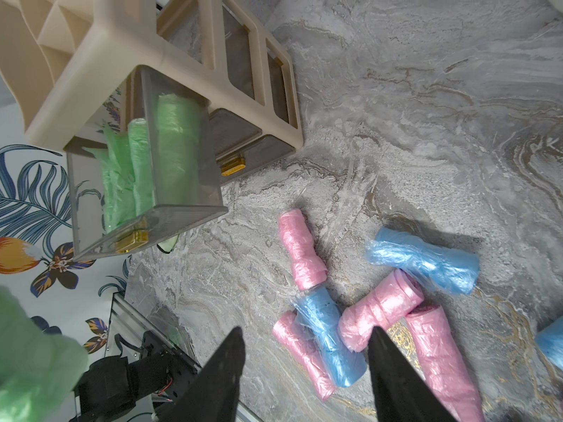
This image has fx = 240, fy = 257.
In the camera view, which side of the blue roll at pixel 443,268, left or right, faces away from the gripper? right
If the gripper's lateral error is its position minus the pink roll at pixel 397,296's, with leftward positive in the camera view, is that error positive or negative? positive
